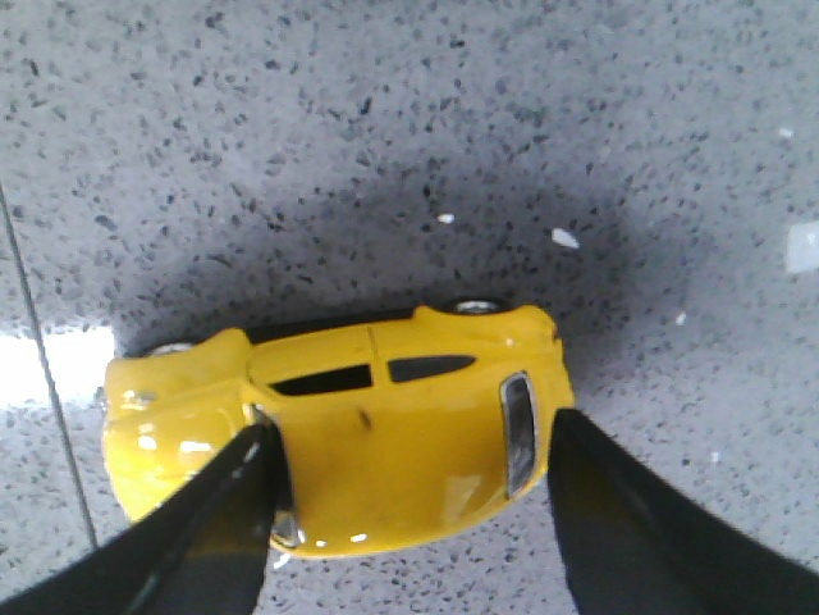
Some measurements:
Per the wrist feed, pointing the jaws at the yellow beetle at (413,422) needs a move up.
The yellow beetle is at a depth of 11 cm.
